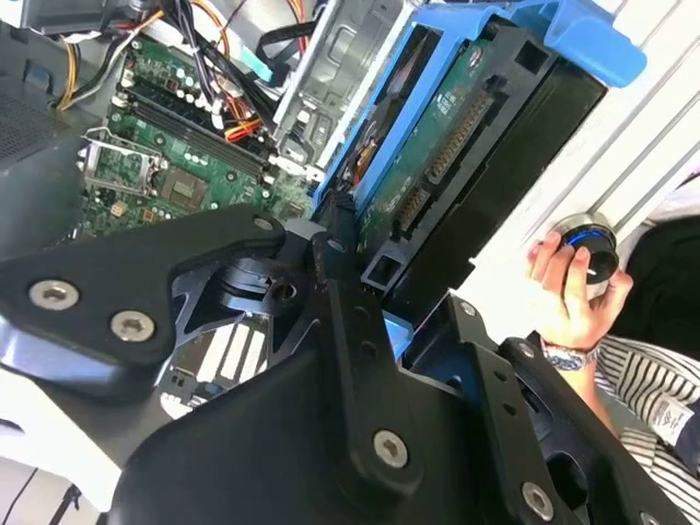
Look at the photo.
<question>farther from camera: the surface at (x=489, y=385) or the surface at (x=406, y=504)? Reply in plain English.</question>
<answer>The more distant is the surface at (x=489, y=385).</answer>
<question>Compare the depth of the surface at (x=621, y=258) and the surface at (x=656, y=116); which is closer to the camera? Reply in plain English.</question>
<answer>The surface at (x=656, y=116) is closest.</answer>
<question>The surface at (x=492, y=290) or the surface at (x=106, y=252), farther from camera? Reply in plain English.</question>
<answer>That's the surface at (x=492, y=290).</answer>
